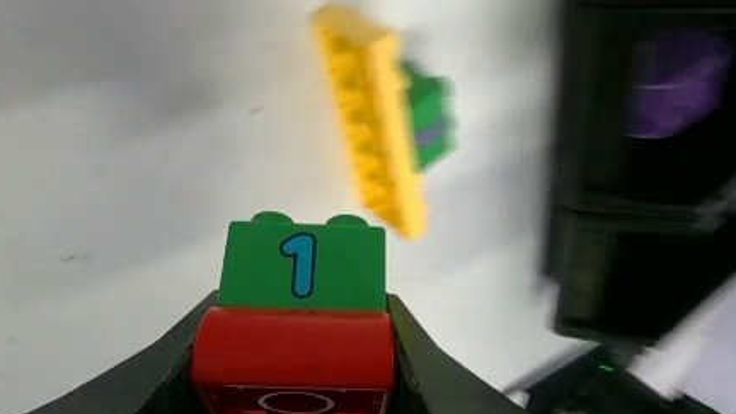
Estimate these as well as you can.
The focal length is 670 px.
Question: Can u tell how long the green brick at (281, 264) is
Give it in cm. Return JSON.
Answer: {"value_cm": 3.0}

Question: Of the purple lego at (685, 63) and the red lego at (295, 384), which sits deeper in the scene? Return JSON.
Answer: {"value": "purple lego"}

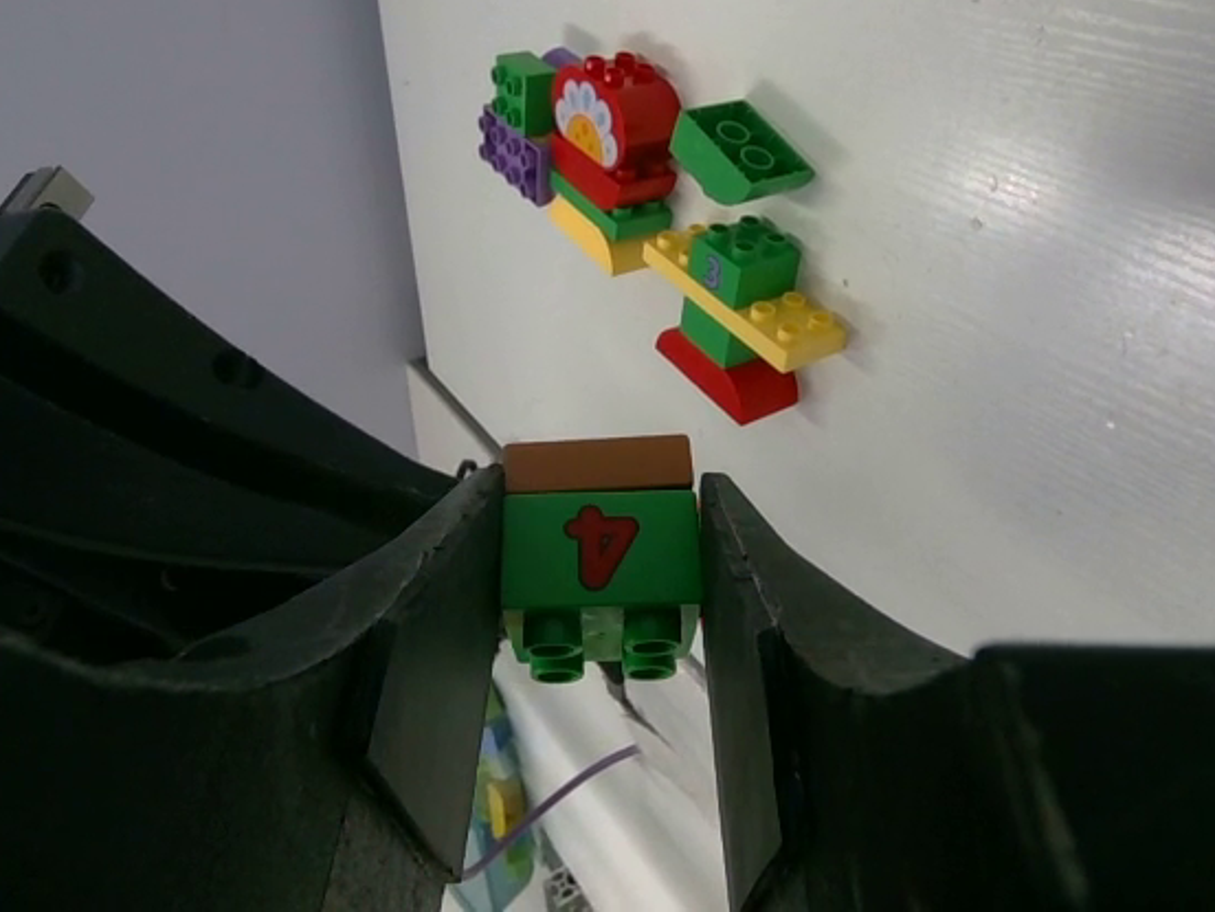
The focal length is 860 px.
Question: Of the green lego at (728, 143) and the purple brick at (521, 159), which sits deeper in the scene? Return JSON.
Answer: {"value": "purple brick"}

